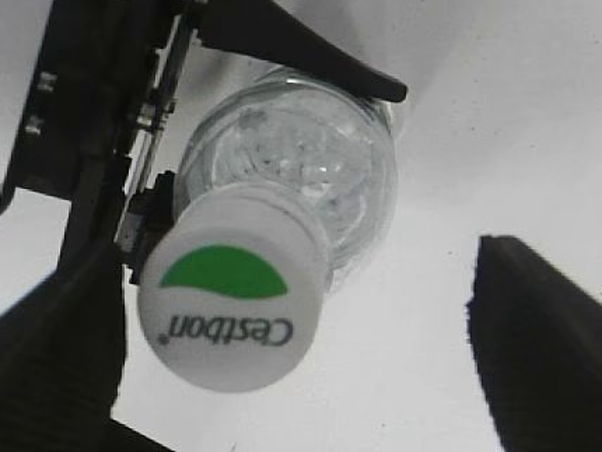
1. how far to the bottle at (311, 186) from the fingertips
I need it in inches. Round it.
2 in
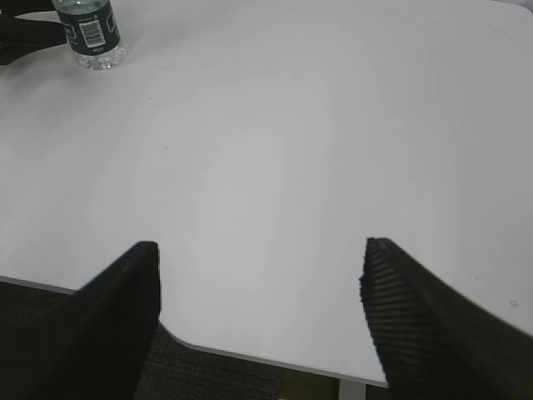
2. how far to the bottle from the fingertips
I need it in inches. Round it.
16 in
